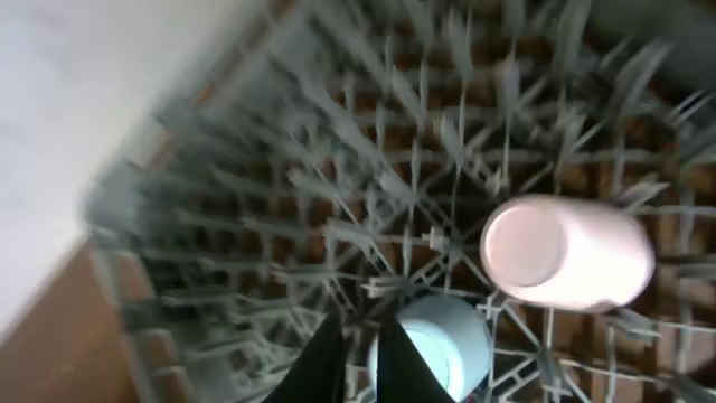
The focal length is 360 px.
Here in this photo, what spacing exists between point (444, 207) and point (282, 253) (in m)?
0.17

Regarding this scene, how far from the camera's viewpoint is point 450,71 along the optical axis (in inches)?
12.62

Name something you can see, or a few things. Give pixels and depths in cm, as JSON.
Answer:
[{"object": "pink cup", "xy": [565, 256], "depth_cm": 18.5}, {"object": "blue cup", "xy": [448, 340], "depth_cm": 20.4}]

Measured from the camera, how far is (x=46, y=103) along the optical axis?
14.93 inches

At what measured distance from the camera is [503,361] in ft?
0.90

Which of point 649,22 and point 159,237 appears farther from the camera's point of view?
point 159,237

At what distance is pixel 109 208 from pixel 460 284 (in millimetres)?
369

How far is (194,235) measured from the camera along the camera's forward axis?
0.42 metres

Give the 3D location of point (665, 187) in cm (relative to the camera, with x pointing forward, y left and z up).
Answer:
(24.9, -21.5, 0.9)

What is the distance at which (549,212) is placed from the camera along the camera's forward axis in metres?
0.19

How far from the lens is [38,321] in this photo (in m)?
0.54

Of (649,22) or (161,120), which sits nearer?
(649,22)

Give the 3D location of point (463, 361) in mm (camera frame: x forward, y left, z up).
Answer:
(205, -62, -91)

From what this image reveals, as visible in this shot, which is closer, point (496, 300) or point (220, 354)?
point (496, 300)

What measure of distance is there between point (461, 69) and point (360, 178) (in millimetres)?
130

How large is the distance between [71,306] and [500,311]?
0.57 m

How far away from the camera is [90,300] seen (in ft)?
1.64

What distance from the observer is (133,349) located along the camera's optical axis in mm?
311
